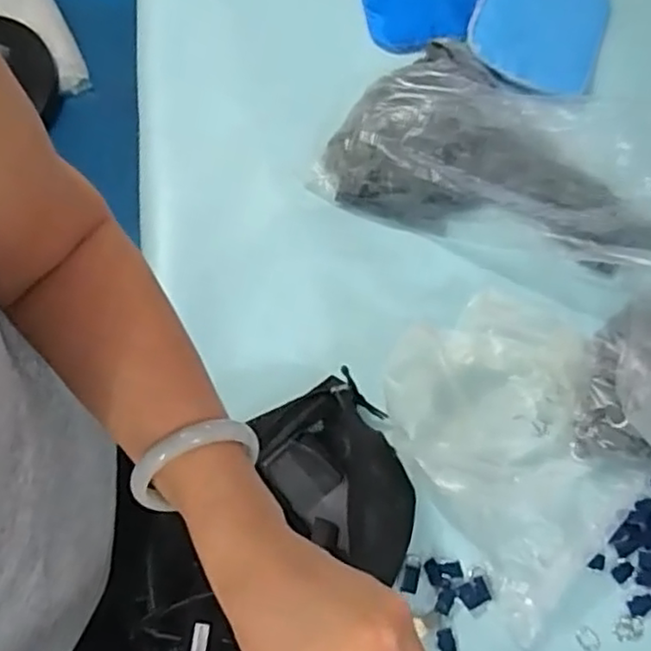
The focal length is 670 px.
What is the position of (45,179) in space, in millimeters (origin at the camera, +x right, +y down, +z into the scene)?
(-131, -67, 323)

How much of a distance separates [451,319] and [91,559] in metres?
0.37

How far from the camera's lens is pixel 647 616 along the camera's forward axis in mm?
543

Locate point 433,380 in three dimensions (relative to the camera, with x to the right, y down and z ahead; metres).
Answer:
(0.091, 0.049, 0.558)

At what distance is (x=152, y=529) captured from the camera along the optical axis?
533 mm

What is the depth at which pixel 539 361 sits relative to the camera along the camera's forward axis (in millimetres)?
610

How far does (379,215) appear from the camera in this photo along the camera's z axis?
27.40 inches

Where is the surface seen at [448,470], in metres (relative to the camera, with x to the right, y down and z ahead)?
(0.104, 0.124, 0.555)

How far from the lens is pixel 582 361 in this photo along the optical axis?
623 millimetres

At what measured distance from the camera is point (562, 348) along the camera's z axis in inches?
24.10

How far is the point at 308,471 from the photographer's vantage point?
54.2 centimetres

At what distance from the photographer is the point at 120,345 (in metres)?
0.34

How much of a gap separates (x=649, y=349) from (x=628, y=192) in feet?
0.53

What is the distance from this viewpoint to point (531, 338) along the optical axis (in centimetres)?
61.5
